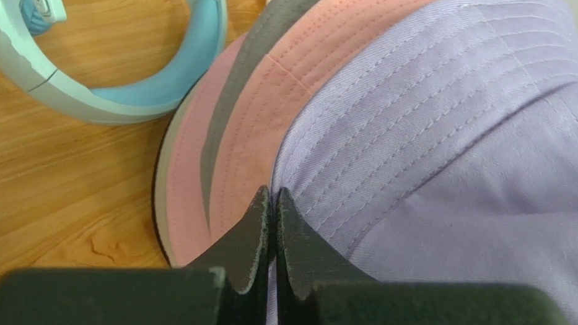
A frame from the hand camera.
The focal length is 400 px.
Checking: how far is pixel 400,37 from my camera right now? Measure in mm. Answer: about 146 mm
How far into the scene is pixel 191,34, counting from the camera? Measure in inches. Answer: about 12.6 in
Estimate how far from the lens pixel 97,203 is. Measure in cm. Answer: about 27.4 cm
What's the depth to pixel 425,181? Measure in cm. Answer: about 14.6 cm
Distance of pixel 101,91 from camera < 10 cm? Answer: no
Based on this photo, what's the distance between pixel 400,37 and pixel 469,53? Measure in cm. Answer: about 2.8 cm
